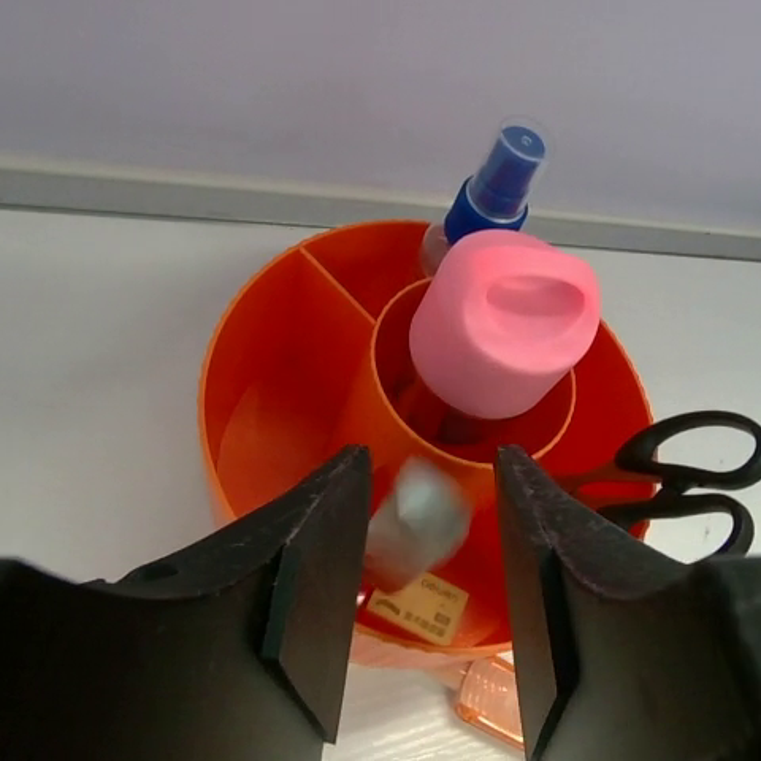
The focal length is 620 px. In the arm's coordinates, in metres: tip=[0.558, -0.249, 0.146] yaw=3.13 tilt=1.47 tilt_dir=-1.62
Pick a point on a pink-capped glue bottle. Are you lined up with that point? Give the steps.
Pink-capped glue bottle: at (503, 324)
Going straight down, the gripper lands at: (418, 476)
Gap right in the image ≈ 0.008 m
Gap up in the image ≈ 0.020 m
Image right, in the arm's axes = (cos(yaw), sin(yaw)) = (cos(3.13), sin(3.13)) = (-1.000, 0.012)
Image up, in the arm's axes = (-sin(yaw), cos(yaw)) = (-0.012, -1.000)
Move = gap right × image right + gap up × image up = 0.008 × (-1.000, 0.012) + 0.020 × (-0.012, -1.000) = (-0.008, -0.020) m
Target = tip + move = (0.558, -0.249) + (-0.008, -0.020) = (0.550, -0.269) m
Distance to move = √((-0.008)² + (-0.020)²) = 0.022 m
Lined up (within 0.02 m)? 0.022 ≥ 0.02, so no
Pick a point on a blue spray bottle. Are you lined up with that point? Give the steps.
Blue spray bottle: at (493, 183)
Going straight down, the gripper lands at: (418, 476)
Gap right in the image ≈ 0.009 m
Gap up in the image ≈ 0.073 m
Image right, in the arm's axes = (cos(yaw), sin(yaw)) = (cos(3.13), sin(3.13)) = (-1.000, 0.012)
Image up, in the arm's axes = (-sin(yaw), cos(yaw)) = (-0.012, -1.000)
Move = gap right × image right + gap up × image up = 0.009 × (-1.000, 0.012) + 0.073 × (-0.012, -1.000) = (-0.010, -0.073) m
Target = tip + move = (0.558, -0.249) + (-0.010, -0.073) = (0.548, -0.322) m
Distance to move = √((-0.010)² + (-0.073)²) = 0.074 m
Lined up (within 0.02 m)? 0.074 ≥ 0.02, so no
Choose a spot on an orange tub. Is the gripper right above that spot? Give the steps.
Orange tub: at (262, 381)
Going straight down, the gripper lands at: (418, 476)
Gap right in the image ≈ -0.044 m
Gap up in the image ≈ 0.058 m
Image right, in the arm's axes = (cos(yaw), sin(yaw)) = (cos(3.13), sin(3.13)) = (-1.000, 0.012)
Image up, in the arm's axes = (-sin(yaw), cos(yaw)) = (-0.012, -1.000)
Move = gap right × image right + gap up × image up = -0.044 × (-1.000, 0.012) + 0.058 × (-0.012, -1.000) = (0.043, -0.059) m
Target = tip + move = (0.558, -0.249) + (0.043, -0.059) = (0.601, -0.308) m
Distance to move = √(0.043² + (-0.059)²) = 0.073 m
Lined up (within 0.02 m)? 0.073 ≥ 0.02, so no
